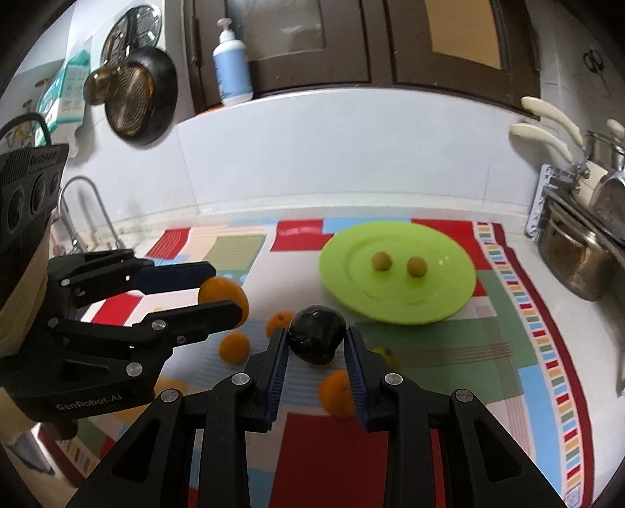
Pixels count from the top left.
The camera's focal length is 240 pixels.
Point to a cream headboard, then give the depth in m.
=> The camera can't see the cream headboard from here.
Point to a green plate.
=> column 449, row 305
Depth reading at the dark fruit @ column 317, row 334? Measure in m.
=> 0.107 metres
